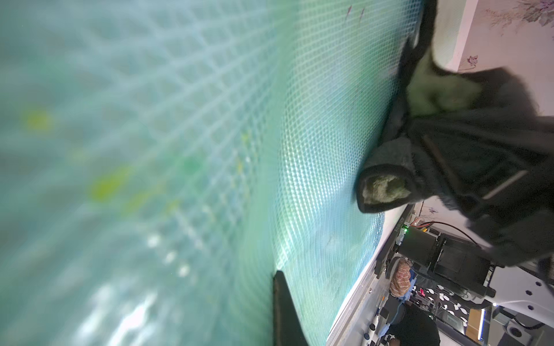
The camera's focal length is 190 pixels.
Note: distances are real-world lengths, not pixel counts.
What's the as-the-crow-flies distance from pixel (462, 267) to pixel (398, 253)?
about 0.102 metres
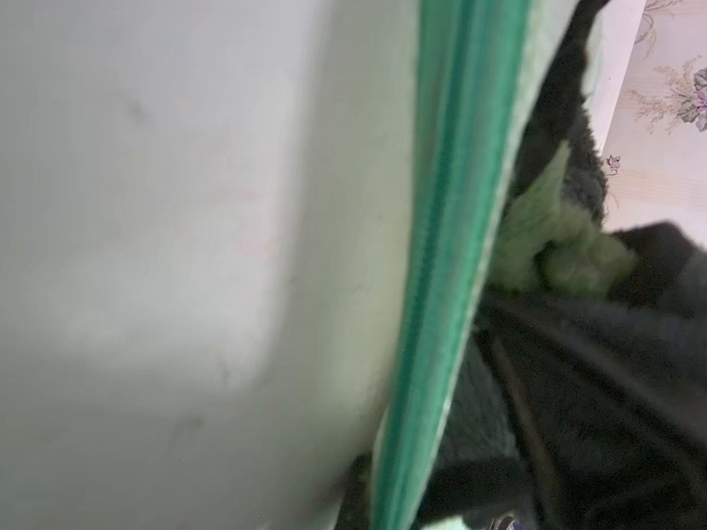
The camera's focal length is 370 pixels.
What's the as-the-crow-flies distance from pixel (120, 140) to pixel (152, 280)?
about 0.013 metres
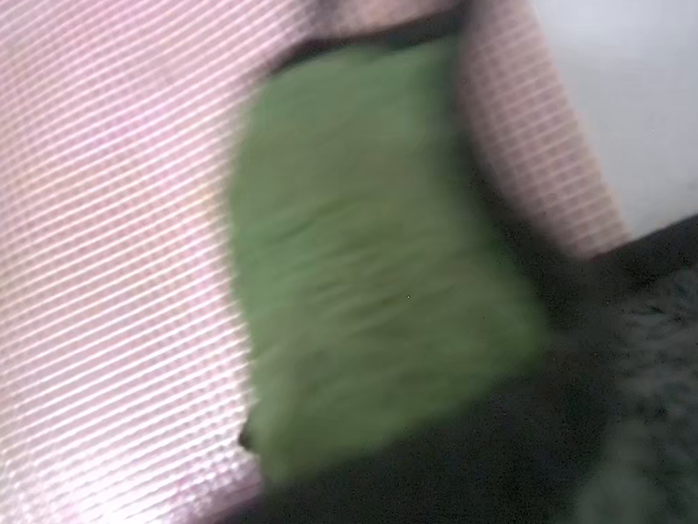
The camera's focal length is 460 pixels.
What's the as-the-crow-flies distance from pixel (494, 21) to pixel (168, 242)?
about 0.092 metres
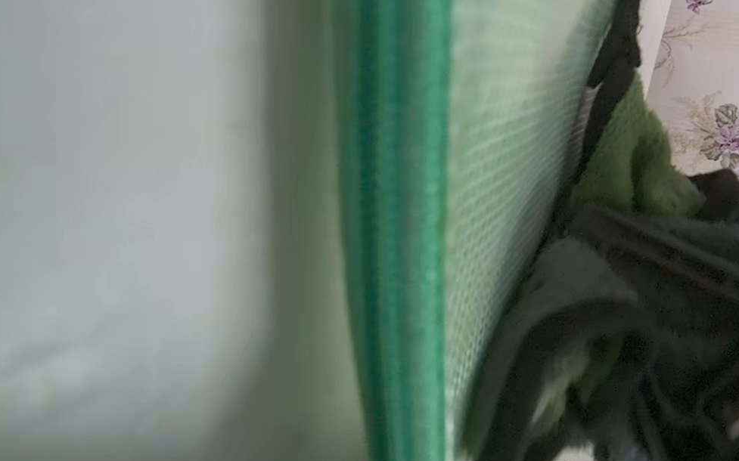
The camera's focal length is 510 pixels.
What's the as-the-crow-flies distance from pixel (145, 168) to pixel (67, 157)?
about 0.005 metres
